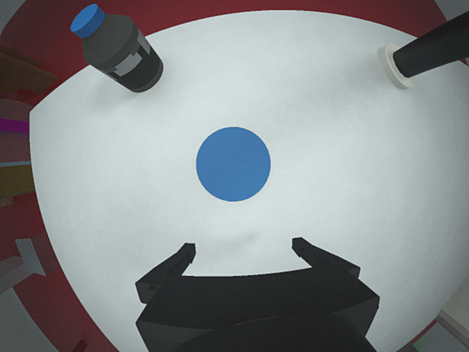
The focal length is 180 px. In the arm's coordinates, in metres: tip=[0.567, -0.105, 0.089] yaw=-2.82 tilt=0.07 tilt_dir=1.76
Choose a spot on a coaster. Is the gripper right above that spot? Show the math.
Coaster: at (233, 163)
Where the gripper would land: (241, 223)
Error right in the image ≈ -0.008 m
Error up in the image ≈ 0.075 m
Image right, in the arm's axes = (cos(yaw), sin(yaw)) = (cos(-2.82), sin(-2.82)) = (-0.949, -0.316)
Image up, in the arm's axes = (-sin(yaw), cos(yaw)) = (0.316, -0.949)
Move = error right · image right + error up · image up = -0.008 · (-0.949, -0.316) + 0.075 · (0.316, -0.949) = (0.031, -0.069) m
Target = tip + move = (0.567, -0.105) + (0.031, -0.069) = (0.598, -0.174) m
Length of the move = √(0.031² + (-0.069)²) = 0.076 m
Lined up (within 0.02 m)? 0.076 ≥ 0.02, so no
